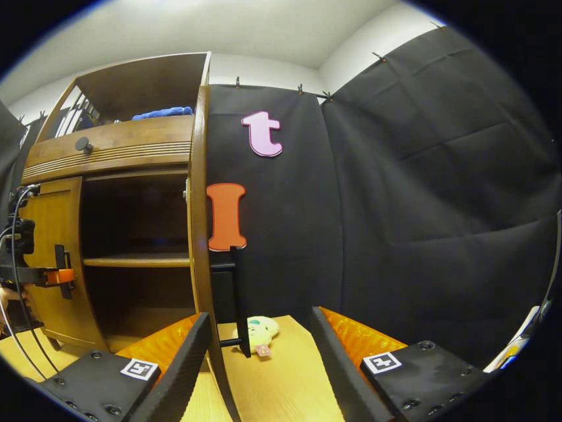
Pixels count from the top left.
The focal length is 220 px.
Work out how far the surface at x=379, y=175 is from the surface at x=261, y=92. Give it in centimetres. 86.1 centimetres
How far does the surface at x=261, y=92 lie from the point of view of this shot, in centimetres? 108.3 centimetres
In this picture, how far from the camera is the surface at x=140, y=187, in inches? 19.5 inches
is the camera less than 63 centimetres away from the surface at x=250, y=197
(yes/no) no
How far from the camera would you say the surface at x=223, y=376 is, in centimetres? 13.7 centimetres
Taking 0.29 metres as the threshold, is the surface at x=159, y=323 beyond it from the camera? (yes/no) yes
